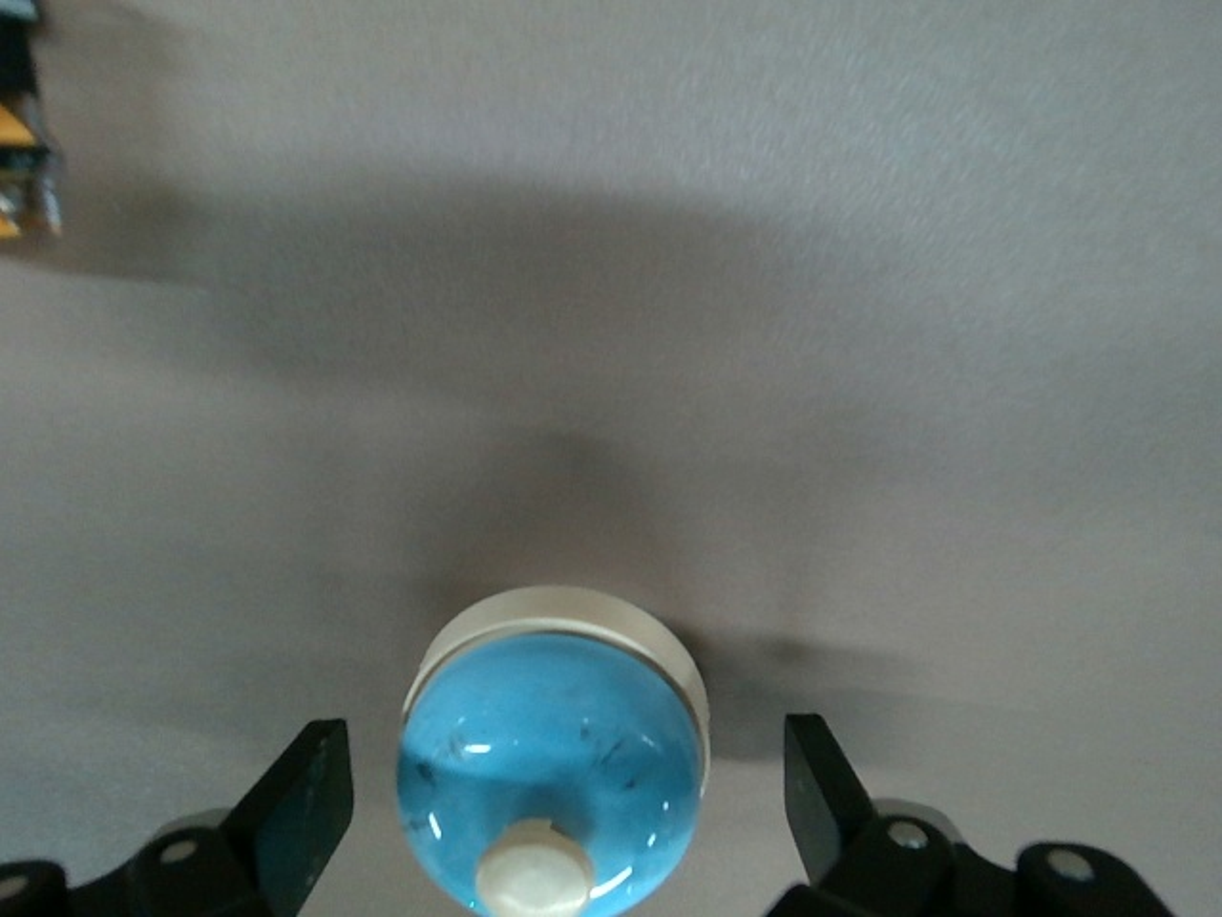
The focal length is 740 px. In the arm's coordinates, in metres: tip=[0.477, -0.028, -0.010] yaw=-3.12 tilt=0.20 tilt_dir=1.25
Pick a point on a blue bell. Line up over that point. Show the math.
Blue bell: pixel (554, 749)
Where the gripper would land: (566, 730)
Error right in the image ≈ 0.002 m
Error up in the image ≈ 0.022 m, ignoring height (the point only appears below the landing spot because of the viewpoint)
Image right, in the arm's axes = (cos(yaw), sin(yaw)) = (cos(-3.12), sin(-3.12)) = (-1.000, -0.022)
Image up, in the arm's axes = (-sin(yaw), cos(yaw)) = (0.022, -1.000)
Move = error right × image right + error up × image up = 0.002 × (-1.000, -0.022) + 0.022 × (0.022, -1.000) = (-0.002, -0.022) m
New position = tip + move = (0.477, -0.028) + (-0.002, -0.022) = (0.475, -0.050) m
Distance to move = √((-0.002)² + (-0.022)²) = 0.022 m
Already lined up (within 0.02 m)? 0.022 ≥ 0.02, so no
